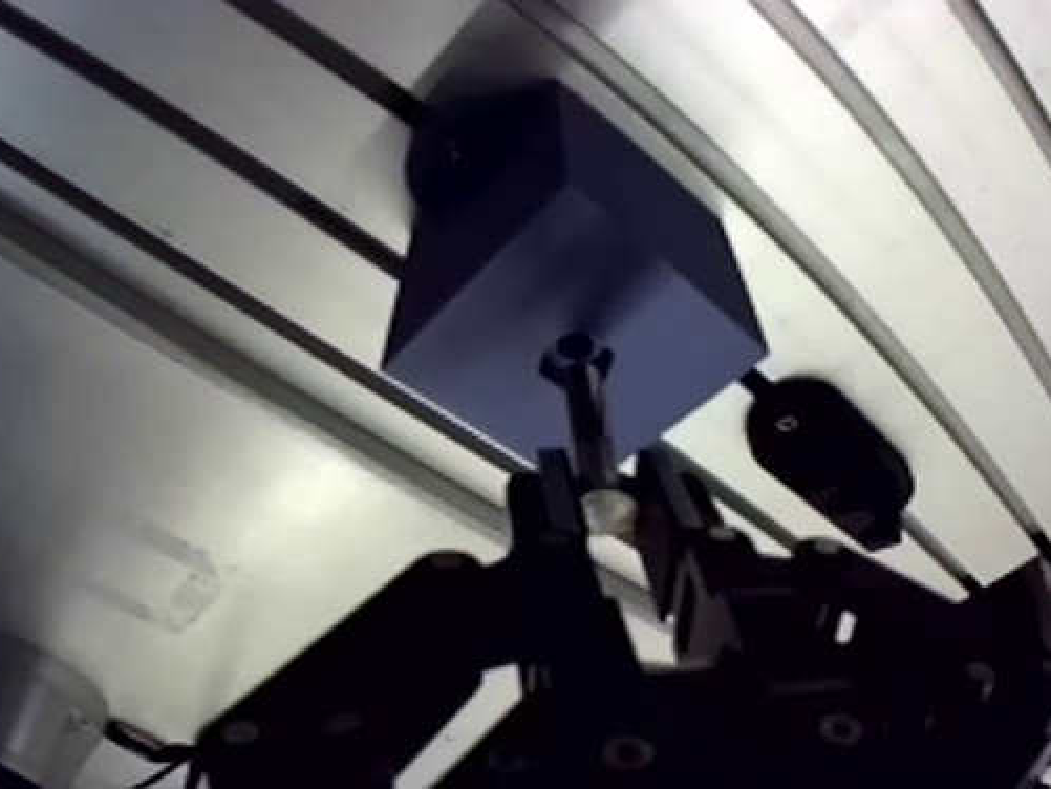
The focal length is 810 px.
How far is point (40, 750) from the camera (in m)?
0.457
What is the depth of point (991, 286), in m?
0.265
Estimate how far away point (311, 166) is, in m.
0.250
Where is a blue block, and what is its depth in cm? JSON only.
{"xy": [569, 244], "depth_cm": 18.5}
